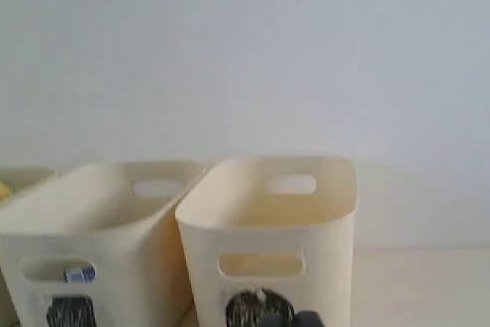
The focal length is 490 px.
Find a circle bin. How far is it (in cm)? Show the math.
Location: (281, 263)
Edge pixels: (187, 262), (352, 246)
Apparent size = √((352 − 187)² + (262 − 246)²) = 166 px
True size ≈ 15.7 cm
Distance from the camera = focal length × true size ÷ apparent size = 490 × 15.7 ÷ 166 = 46.3 cm
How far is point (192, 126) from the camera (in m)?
0.646
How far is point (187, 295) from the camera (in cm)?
56.7
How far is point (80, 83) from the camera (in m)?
0.630
